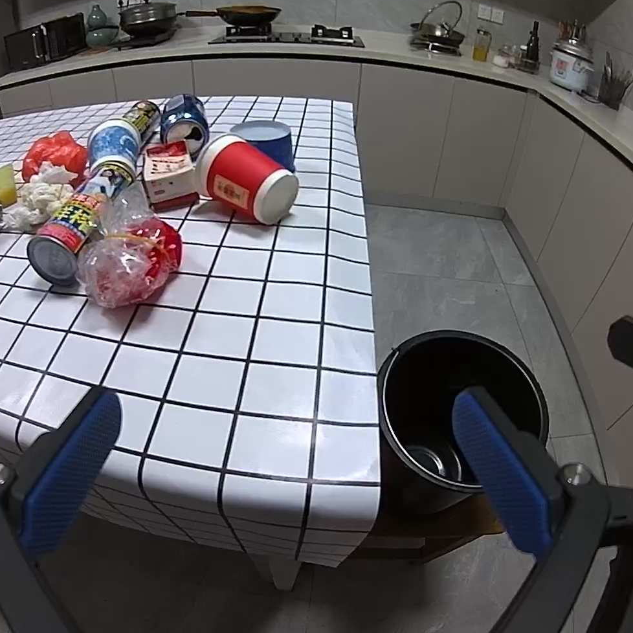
est. length of the red paper cup: 9.6 centimeters
the red paper cup width estimate: 5.6 centimeters
the tall can seen at (184, 120) distance to camera: 43.8 centimeters
